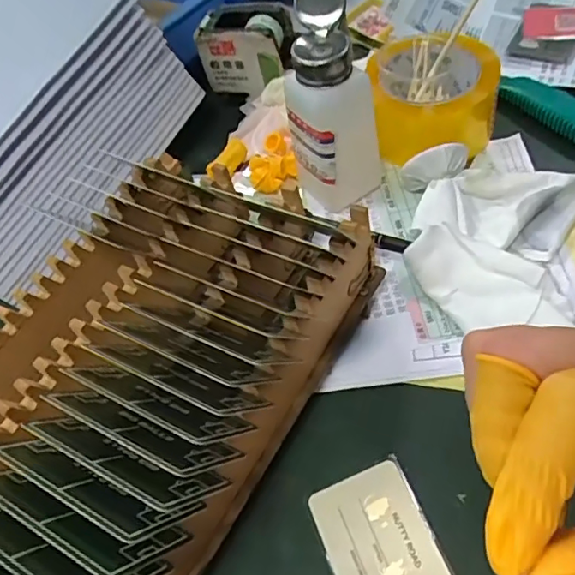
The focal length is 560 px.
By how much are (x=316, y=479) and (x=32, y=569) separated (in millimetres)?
149

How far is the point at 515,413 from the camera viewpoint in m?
0.152

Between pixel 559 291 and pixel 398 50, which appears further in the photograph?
pixel 398 50

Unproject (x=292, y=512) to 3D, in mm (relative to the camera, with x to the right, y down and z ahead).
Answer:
(3, 127, 318)

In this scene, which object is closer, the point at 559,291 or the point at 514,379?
the point at 514,379

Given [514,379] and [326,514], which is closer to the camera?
[514,379]

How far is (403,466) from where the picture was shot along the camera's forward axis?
318 millimetres

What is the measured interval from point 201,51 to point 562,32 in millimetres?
335

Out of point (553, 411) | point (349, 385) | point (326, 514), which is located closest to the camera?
point (553, 411)

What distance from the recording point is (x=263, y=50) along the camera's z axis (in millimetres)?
488

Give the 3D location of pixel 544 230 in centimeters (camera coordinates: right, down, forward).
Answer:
(18.5, -4.1, 39.2)

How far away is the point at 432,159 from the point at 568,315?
143 millimetres

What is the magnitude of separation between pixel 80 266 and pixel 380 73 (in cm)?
26.3

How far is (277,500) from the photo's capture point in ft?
1.065

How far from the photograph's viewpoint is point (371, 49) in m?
0.547

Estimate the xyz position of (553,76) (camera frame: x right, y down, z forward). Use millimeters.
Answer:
(239, -190, 489)

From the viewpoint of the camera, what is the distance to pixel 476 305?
1.190 ft

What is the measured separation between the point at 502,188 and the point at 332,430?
0.718ft

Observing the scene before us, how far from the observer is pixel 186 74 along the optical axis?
0.497 m

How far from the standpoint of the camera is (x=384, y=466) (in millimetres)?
319

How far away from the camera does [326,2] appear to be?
350 millimetres

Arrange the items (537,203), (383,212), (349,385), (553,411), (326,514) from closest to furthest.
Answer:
(553,411) < (326,514) < (349,385) < (537,203) < (383,212)

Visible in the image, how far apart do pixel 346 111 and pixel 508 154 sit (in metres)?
0.143
